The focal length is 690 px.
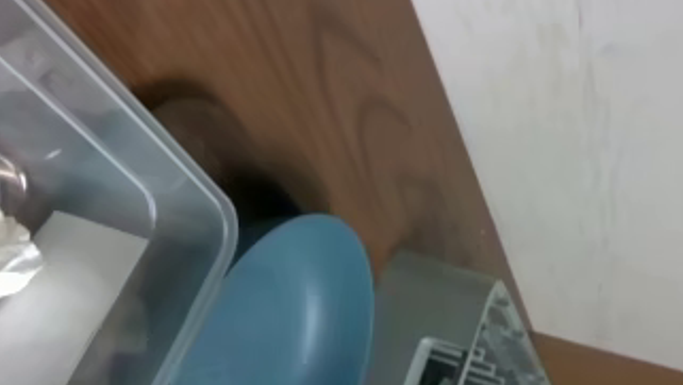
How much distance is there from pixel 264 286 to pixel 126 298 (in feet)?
0.613

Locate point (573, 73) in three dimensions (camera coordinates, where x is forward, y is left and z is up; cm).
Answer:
(55.8, -19.4, 10.0)

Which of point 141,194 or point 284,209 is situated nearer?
point 141,194

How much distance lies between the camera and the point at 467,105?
66.3cm

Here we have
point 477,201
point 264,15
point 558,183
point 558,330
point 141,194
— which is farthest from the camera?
point 558,330

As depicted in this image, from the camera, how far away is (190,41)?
1.209 feet

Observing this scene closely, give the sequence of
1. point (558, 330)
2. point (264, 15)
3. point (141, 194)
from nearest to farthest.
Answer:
point (141, 194)
point (264, 15)
point (558, 330)

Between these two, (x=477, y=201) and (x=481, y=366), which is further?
(x=477, y=201)

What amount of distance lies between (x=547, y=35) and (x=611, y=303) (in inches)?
21.64

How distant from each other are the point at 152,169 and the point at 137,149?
0.035ft

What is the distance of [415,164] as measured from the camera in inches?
24.99

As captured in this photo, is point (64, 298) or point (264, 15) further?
point (264, 15)

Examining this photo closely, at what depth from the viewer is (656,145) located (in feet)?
1.945

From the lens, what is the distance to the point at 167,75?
14.14 inches

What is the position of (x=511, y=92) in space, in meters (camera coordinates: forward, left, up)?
(0.613, -0.155, 0.091)

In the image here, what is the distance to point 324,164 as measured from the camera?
0.500 m

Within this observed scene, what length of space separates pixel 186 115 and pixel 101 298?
0.125 meters

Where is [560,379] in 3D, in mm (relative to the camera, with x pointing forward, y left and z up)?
(1129, -372, -318)

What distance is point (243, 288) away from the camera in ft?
1.430

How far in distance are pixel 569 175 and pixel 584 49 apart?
0.658 ft

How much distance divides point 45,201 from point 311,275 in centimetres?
21.0

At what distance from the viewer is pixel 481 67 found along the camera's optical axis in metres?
0.600

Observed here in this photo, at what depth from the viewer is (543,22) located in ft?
1.708
